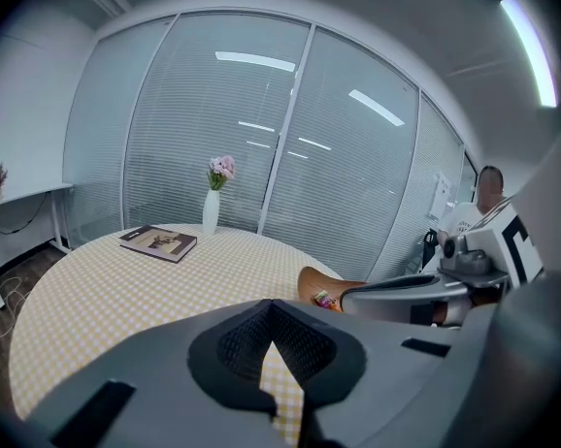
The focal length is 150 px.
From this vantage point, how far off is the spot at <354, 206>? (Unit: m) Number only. 1.012
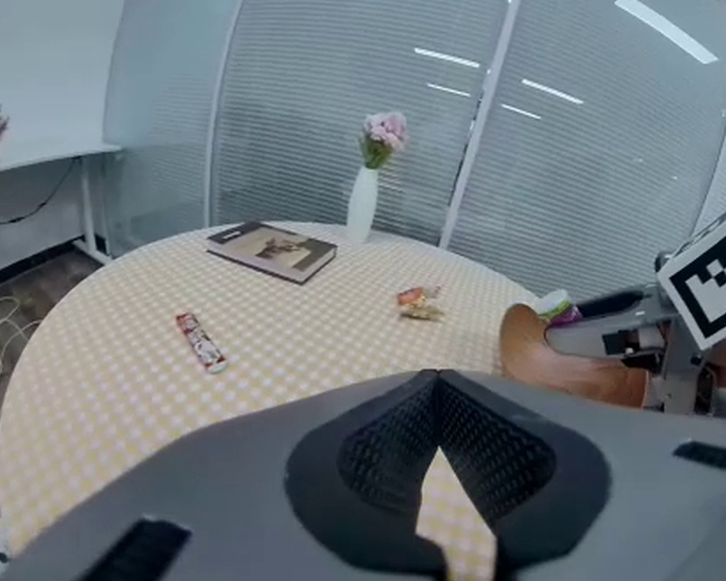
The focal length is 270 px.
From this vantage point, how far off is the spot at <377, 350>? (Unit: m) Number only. 0.403
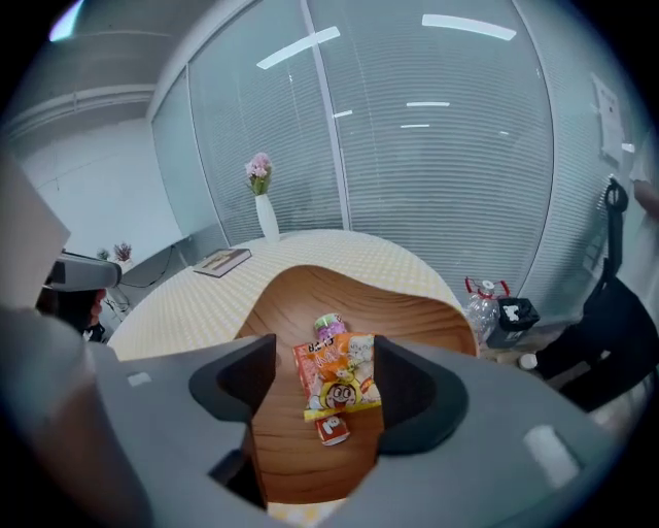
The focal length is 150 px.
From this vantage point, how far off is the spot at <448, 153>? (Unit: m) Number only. 0.461
